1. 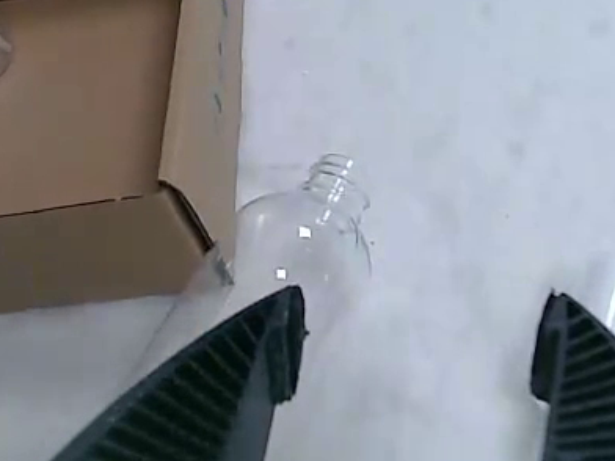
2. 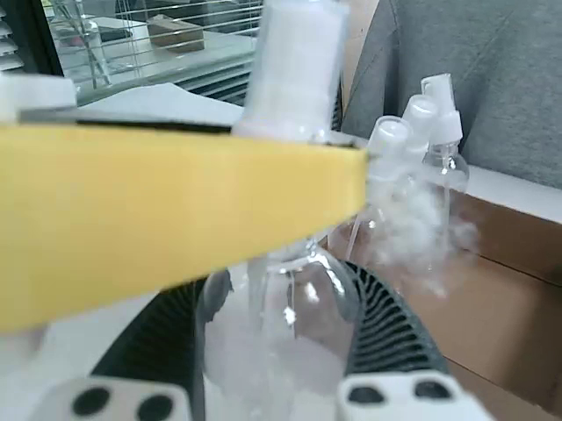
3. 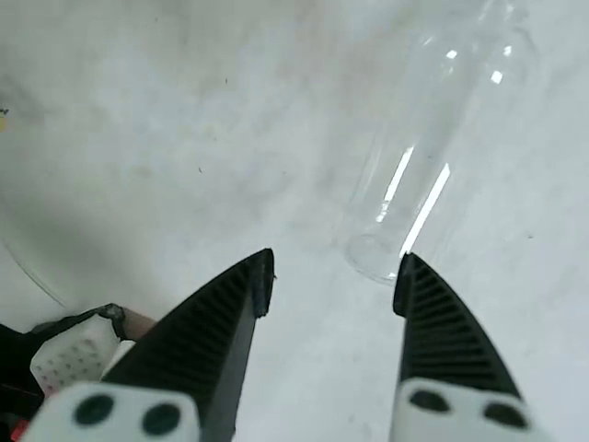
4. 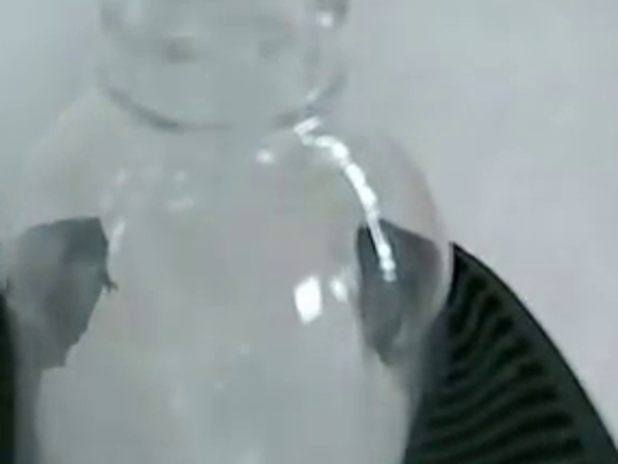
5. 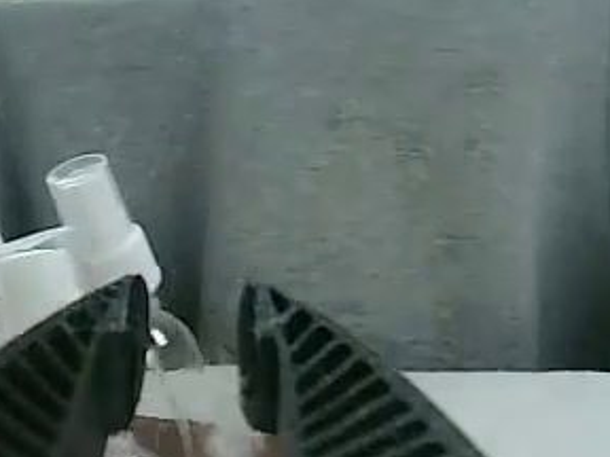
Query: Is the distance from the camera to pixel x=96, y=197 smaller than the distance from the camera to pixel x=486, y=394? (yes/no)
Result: yes
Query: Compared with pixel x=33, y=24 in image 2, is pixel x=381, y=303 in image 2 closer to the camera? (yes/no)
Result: yes
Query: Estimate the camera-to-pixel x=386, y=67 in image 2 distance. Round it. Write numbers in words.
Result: forty-six centimetres
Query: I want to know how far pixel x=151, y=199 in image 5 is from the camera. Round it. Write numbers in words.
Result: fifty centimetres
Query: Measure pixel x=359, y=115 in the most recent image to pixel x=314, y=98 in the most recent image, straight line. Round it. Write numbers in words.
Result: two centimetres
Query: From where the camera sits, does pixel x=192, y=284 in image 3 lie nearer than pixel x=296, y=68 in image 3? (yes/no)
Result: no
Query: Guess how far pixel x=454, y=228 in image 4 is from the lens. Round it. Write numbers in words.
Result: eighteen centimetres
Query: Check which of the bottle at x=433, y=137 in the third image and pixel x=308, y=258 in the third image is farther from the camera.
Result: pixel x=308, y=258 in the third image
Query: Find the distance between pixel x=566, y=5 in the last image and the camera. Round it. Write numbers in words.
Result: forty-four centimetres
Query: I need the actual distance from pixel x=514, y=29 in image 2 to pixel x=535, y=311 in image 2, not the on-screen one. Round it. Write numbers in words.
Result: twenty-six centimetres
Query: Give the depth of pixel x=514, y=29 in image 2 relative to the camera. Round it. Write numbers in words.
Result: thirty-seven centimetres
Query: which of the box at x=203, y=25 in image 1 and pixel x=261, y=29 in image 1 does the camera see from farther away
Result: pixel x=261, y=29 in image 1
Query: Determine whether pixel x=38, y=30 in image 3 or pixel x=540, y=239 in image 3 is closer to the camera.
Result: pixel x=38, y=30 in image 3
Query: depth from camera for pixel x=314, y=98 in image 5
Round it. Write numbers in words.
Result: forty-six centimetres
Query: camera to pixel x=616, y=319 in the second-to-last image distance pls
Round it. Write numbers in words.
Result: eighteen centimetres
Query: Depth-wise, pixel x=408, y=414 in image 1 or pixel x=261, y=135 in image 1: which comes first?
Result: pixel x=408, y=414 in image 1
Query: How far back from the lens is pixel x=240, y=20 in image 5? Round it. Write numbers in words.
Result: forty-six centimetres
